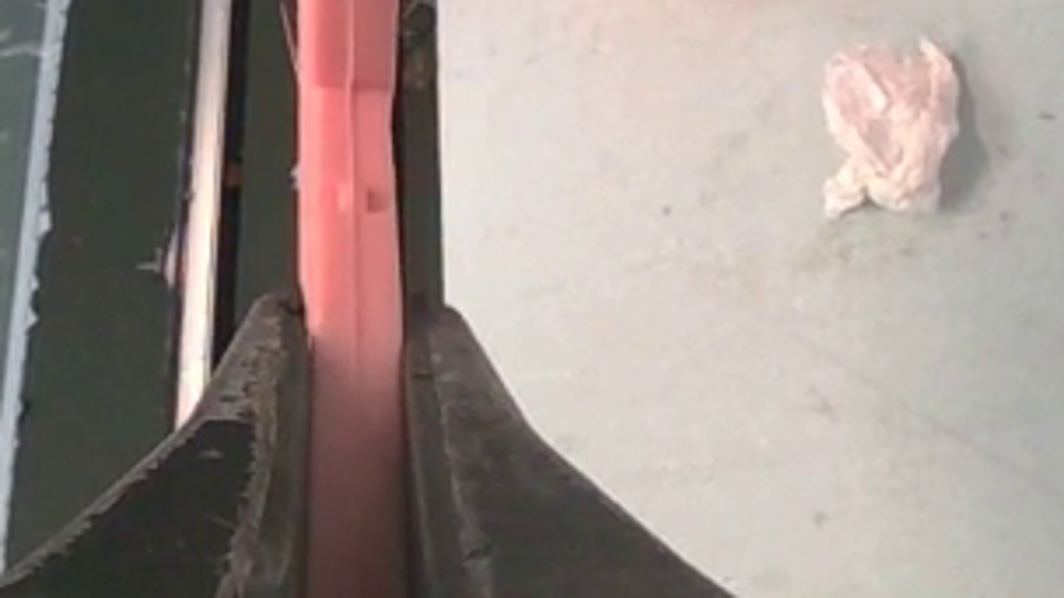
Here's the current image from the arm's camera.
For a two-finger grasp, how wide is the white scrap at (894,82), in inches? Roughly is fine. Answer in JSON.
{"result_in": 1}
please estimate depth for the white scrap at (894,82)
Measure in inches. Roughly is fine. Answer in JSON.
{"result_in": 14}
